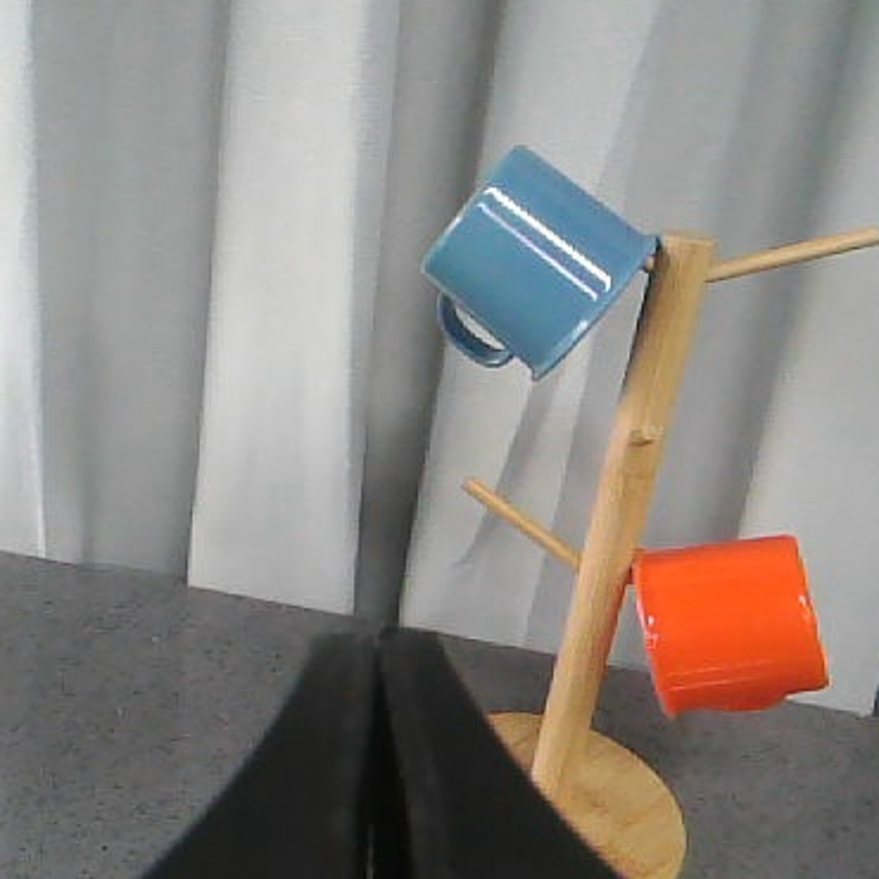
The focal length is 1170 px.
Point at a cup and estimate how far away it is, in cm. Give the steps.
Location: (535, 260)
Edges: (457, 217), (595, 322)
Size in pixels = √((595 - 457)² + (322 - 217)²) = 173 px
Real size ≈ 6.6 cm
Depth = focal length × real size / size in pixels = 1170 × 6.6 / 173 = 44.6 cm
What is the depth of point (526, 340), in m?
0.46
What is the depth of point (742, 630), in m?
0.48
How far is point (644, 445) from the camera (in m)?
0.48
